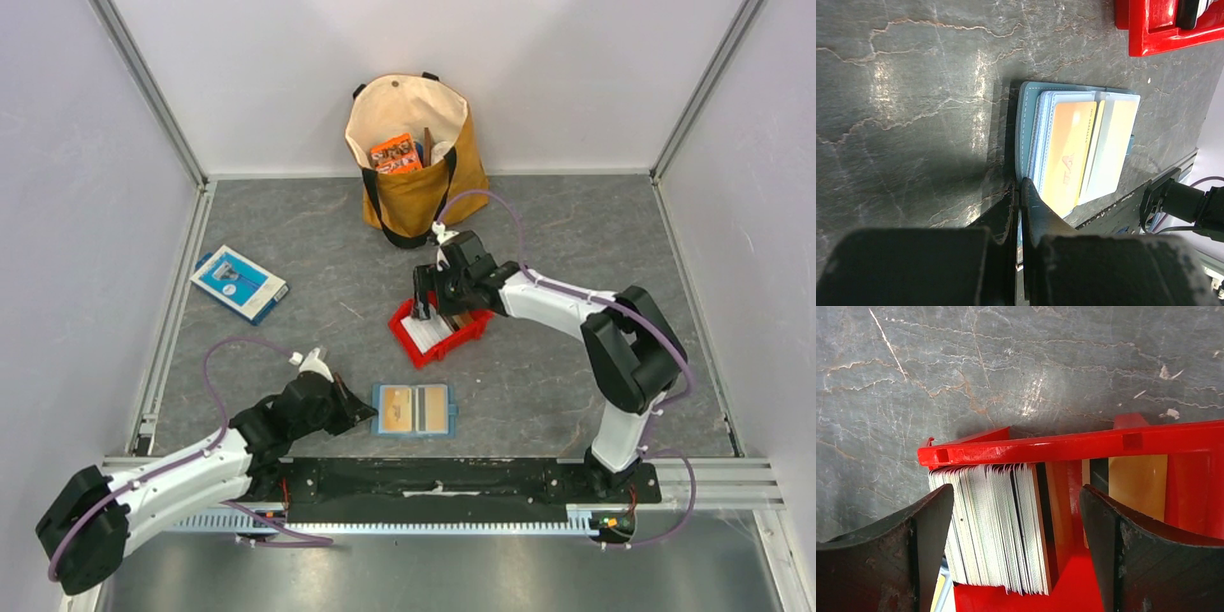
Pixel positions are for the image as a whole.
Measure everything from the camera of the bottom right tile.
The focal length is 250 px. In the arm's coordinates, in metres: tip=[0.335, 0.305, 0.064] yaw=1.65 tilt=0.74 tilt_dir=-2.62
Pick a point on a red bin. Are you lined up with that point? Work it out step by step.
Red bin: pixel (1071, 443)
Where the gripper would land, going straight down: (1015, 489)
Offset right in the image ≈ 0.036 m
Offset up in the image ≈ 0.034 m
Image right, in the arm's axes = (cos(yaw), sin(yaw)) = (cos(1.65), sin(1.65)) = (-0.079, 0.997)
Image up, in the arm's axes = (-sin(yaw), cos(yaw)) = (-0.997, -0.079)
Move = offset right · image right + offset up · image up = 0.036 · (-0.079, 0.997) + 0.034 · (-0.997, -0.079) = (-0.037, 0.033) m
New position = tip + move = (0.335, 0.305) + (-0.037, 0.033) = (0.298, 0.338) m
Length of the move = √((-0.037)² + 0.033²) = 0.050 m
Lined up (within 0.02 m)? 0.050 ≥ 0.02, so no
